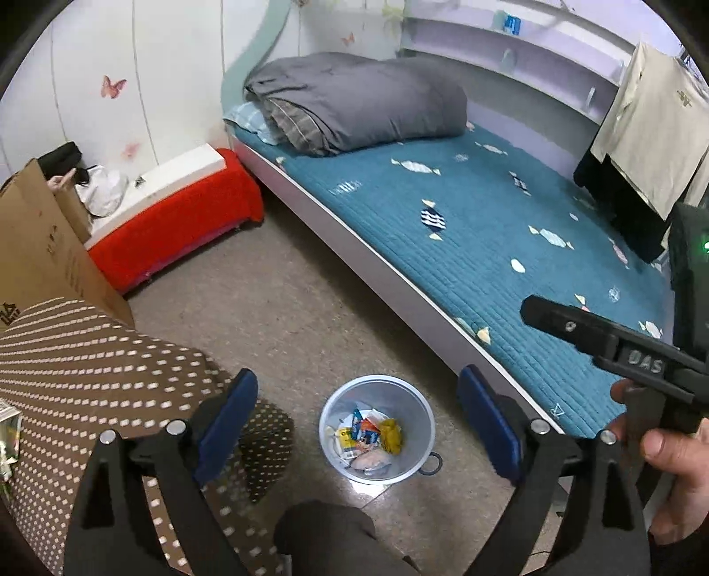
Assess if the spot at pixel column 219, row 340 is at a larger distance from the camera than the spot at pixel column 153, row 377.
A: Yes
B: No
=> A: Yes
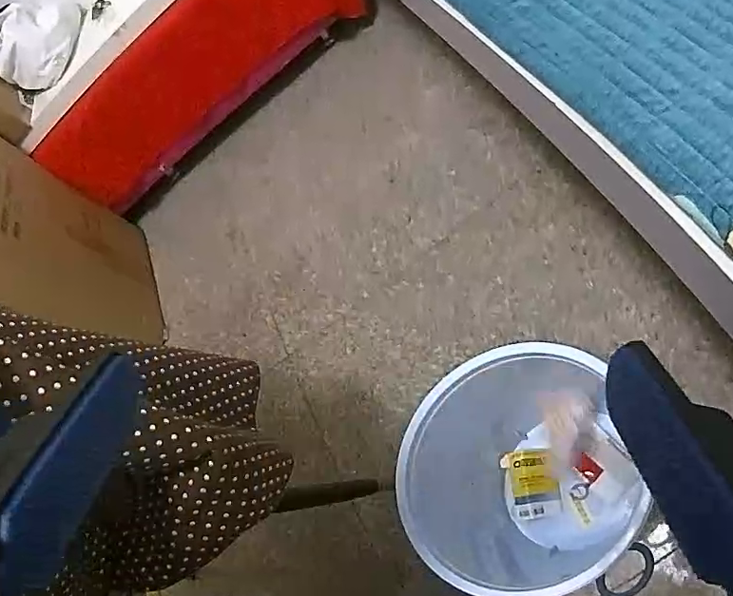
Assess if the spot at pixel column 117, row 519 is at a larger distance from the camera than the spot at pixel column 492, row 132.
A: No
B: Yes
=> A: No
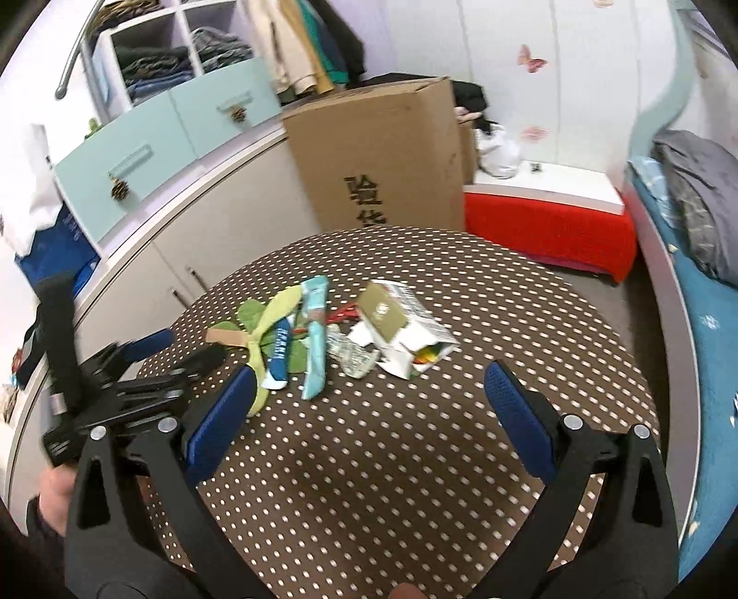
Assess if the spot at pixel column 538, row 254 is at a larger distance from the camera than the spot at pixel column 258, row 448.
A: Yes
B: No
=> A: Yes
